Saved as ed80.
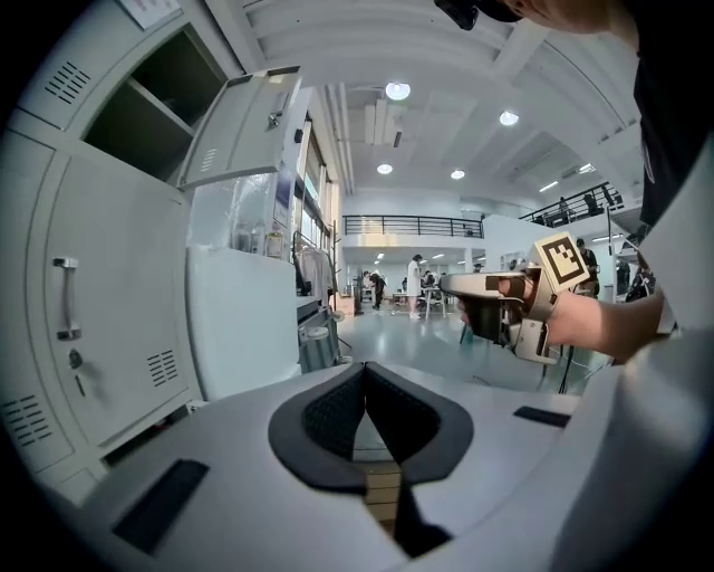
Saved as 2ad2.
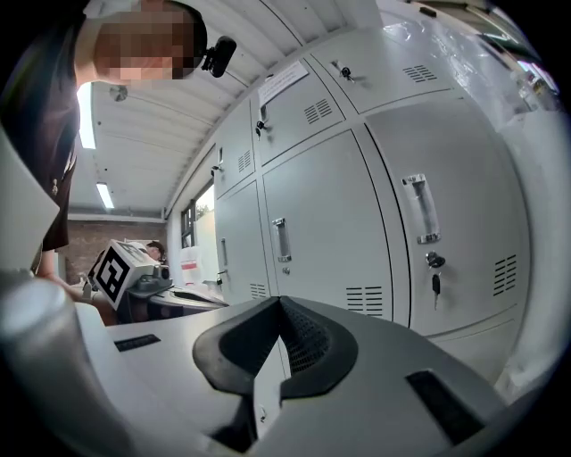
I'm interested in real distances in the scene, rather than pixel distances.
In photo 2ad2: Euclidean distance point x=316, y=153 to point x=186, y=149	238cm
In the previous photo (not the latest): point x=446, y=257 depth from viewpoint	533cm
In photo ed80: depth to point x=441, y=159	434cm
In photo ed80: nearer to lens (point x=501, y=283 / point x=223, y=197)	point x=501, y=283
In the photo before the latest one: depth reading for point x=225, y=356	35cm
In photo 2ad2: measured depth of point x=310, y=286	29cm
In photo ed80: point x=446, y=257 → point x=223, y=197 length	599cm
